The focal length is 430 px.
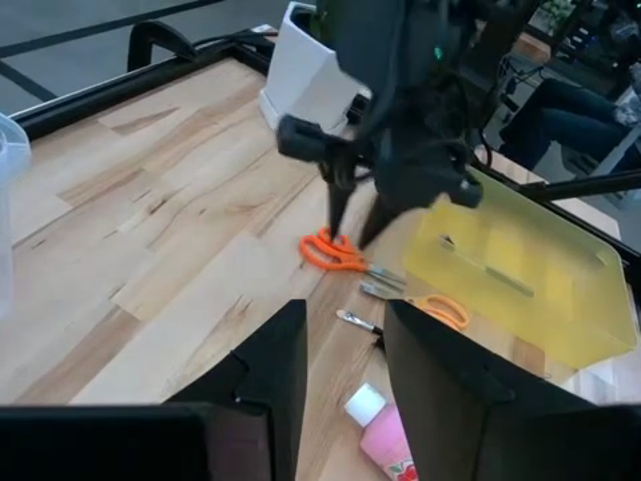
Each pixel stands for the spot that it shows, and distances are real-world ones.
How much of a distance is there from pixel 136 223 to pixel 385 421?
11.26 inches

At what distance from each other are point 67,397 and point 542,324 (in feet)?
1.502

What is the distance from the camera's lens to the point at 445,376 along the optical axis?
0.070m

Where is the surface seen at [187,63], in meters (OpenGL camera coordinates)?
(-0.194, 0.258, -0.627)

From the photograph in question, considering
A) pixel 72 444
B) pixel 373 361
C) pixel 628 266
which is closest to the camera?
pixel 72 444

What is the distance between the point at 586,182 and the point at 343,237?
376 mm

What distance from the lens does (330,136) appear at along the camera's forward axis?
34.6cm

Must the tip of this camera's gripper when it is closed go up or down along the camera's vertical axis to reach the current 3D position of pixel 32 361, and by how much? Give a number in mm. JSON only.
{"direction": "down", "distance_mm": 65}

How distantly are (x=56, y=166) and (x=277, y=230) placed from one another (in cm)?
23.1

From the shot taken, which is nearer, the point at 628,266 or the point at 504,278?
the point at 504,278

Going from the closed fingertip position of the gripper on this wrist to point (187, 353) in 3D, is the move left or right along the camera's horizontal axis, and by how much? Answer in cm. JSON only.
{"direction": "left", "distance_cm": 11.4}

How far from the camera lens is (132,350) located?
0.328 meters

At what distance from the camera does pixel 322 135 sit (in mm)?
339

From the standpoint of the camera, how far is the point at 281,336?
3.21 inches

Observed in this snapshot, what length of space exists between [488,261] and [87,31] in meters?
2.555

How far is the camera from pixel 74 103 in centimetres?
47.8

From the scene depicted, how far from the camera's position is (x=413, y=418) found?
8.5 cm

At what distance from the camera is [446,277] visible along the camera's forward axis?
1.620 ft

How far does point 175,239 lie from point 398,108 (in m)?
0.247

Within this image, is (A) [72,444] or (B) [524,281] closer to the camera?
(A) [72,444]

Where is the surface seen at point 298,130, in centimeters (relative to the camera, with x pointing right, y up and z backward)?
(-1.7, 8.5, -33.3)

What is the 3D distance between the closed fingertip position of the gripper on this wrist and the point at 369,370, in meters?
0.300

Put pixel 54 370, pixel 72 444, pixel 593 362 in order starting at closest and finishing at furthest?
pixel 72 444, pixel 54 370, pixel 593 362

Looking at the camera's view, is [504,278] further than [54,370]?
Yes

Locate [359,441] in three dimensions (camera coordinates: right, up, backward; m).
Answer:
(0.031, -0.160, -0.342)

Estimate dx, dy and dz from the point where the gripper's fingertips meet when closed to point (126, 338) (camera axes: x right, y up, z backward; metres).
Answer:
(-0.160, -0.056, -0.223)

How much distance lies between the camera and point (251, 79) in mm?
686
